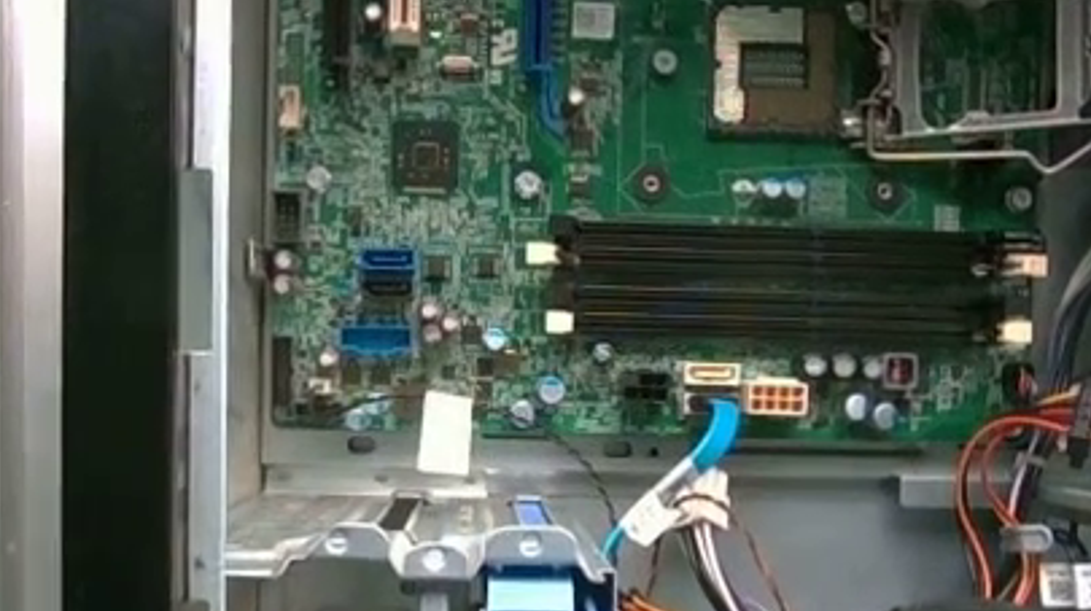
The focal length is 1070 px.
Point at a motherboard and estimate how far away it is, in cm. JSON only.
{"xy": [674, 87], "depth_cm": 33.7}
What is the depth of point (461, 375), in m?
0.34
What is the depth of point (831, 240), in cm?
33.4
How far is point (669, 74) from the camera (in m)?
0.34
